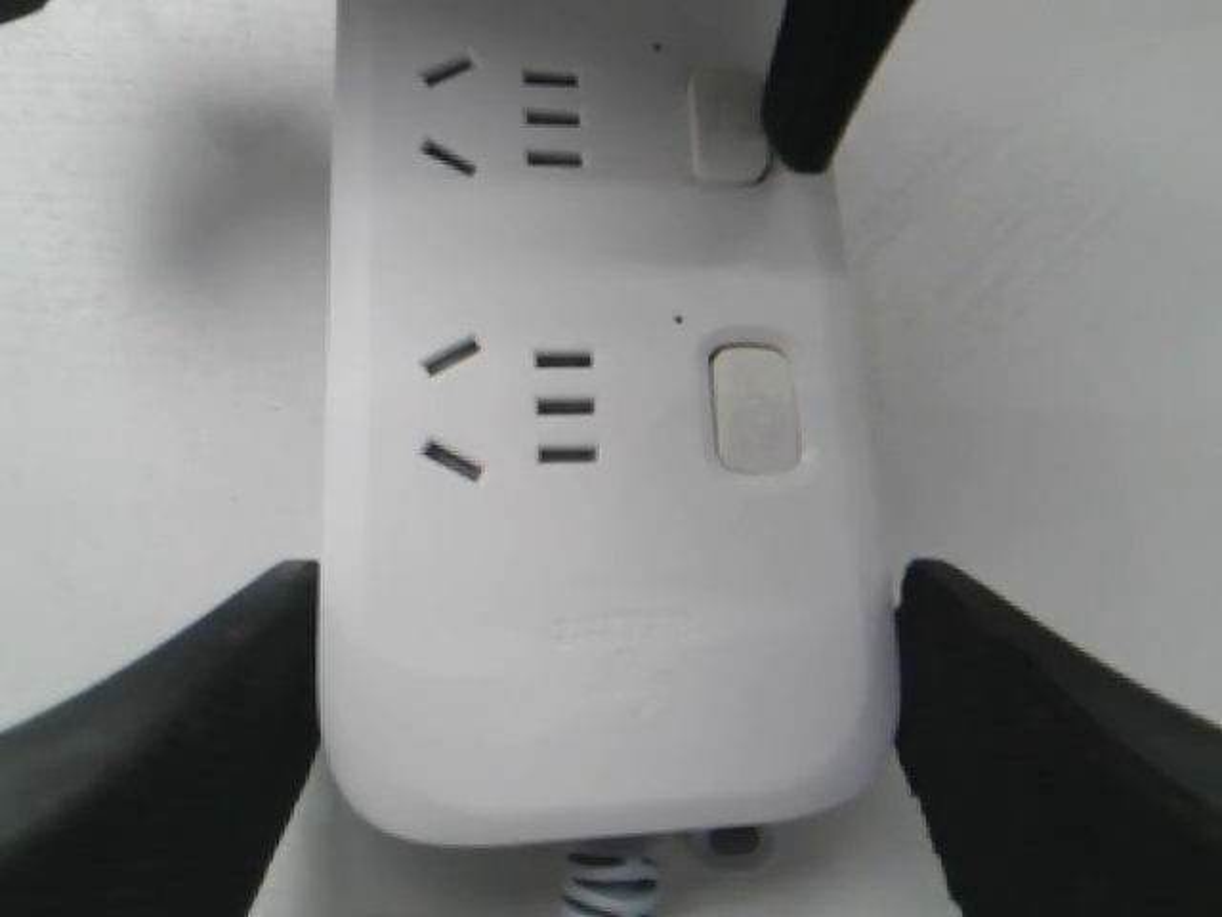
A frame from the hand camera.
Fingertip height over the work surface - 2.0 cm.
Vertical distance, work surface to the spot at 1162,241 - 0.0 cm.
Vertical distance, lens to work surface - 14.2 cm.
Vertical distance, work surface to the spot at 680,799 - 2.9 cm.
